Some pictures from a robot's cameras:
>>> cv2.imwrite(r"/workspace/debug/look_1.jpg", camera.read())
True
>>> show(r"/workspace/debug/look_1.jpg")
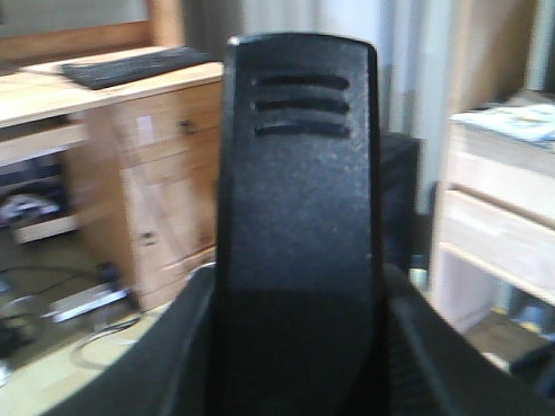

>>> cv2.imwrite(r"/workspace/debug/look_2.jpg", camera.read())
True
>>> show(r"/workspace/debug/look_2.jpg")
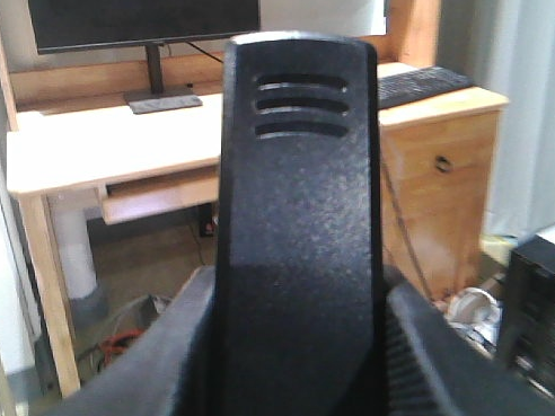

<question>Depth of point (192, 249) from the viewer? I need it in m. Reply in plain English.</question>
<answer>In this image, the depth of point (192, 249) is roughly 2.09 m.</answer>
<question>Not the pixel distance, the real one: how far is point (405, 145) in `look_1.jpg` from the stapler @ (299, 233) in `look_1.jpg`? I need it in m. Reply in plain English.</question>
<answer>Straight-line distance, point (405, 145) in `look_1.jpg` to the stapler @ (299, 233) in `look_1.jpg`: 1.40 m.</answer>
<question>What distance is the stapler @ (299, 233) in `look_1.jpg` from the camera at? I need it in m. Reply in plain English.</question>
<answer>The distance between the camera and the stapler @ (299, 233) in `look_1.jpg` comes out to 0.11 m.</answer>
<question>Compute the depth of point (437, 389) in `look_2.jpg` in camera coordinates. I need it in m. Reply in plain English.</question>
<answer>Relative to the camera, point (437, 389) in `look_2.jpg` sits at a depth of 0.08 m.</answer>
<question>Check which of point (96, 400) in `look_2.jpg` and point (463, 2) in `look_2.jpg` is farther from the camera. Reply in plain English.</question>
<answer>Of point (96, 400) in `look_2.jpg` and point (463, 2) in `look_2.jpg`, the camera is farther from point (463, 2) in `look_2.jpg`.</answer>
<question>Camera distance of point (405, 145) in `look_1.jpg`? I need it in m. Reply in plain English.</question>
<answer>Looking through the camera, point (405, 145) in `look_1.jpg` is about 1.46 m away.</answer>
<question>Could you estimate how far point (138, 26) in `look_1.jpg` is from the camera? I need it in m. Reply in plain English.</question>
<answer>The distance between the lens and point (138, 26) in `look_1.jpg` is 1.96 m.</answer>
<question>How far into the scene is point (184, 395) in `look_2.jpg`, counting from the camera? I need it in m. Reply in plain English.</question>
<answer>Looking through the camera, point (184, 395) in `look_2.jpg` is about 0.09 m away.</answer>
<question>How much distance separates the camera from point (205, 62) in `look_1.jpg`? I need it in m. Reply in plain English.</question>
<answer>The depth at point (205, 62) in `look_1.jpg` is 1.72 m.</answer>
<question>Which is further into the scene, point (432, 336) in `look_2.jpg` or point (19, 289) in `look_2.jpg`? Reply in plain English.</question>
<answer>Seen from the camera, of point (432, 336) in `look_2.jpg` and point (19, 289) in `look_2.jpg` the further one is point (19, 289) in `look_2.jpg`.</answer>
